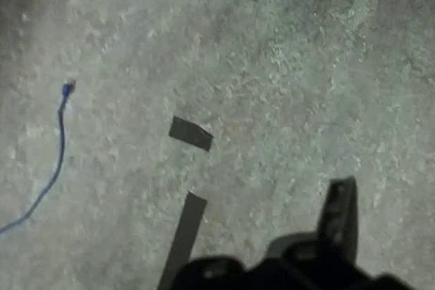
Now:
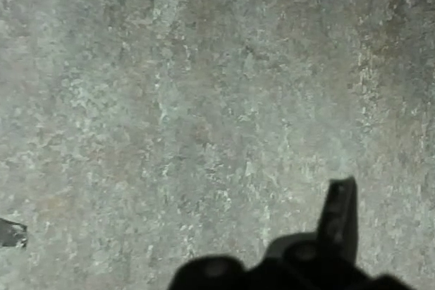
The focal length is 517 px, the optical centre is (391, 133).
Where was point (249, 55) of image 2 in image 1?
[408, 64]
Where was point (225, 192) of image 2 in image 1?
[358, 158]
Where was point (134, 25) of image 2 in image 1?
[332, 17]
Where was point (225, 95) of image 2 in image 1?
[381, 88]
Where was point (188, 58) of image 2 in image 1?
[363, 52]
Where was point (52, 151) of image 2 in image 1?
[247, 89]
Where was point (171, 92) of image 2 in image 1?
[343, 73]
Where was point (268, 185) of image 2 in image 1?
[391, 164]
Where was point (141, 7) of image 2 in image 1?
[341, 5]
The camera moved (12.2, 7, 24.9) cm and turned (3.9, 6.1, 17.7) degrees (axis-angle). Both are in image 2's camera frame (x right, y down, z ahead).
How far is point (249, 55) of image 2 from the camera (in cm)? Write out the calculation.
In image 1: (408, 64)
Lens distortion: small
Corrected for the turn = (408, 64) rotated by (-3.9, -6.1, -17.7) degrees = (337, 105)
Disparity in x = 337 − 249 = 88 px
Pixels from centre = 337 − 391 = -54 px
Depth = (focal length × move right − pixels from centre × move ahead) ÷ disparity = (517 × 12.2 − (-54) × 24.9) ÷ 88 = (6307.4 − (-1344.6)) ÷ 88 = 7652 ÷ 88 = 87.0 cm
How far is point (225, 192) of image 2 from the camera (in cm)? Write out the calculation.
In image 1: (358, 158)
Lens distortion: small
Corrected for the turn = (358, 158) rotated by (-3.9, -6.1, -17.7) degrees = (317, 211)
Disparity in x = 317 − 225 = 92 px
Pixels from centre = 317 − 391 = -74 px
Depth = (focal length × move right − pixels from centre × move ahead) ÷ disparity = (517 × 12.2 − (-74) × 24.9) ÷ 92 = (6307.4 − (-1842.6)) ÷ 92 = 8150 ÷ 92 = 88.6 cm
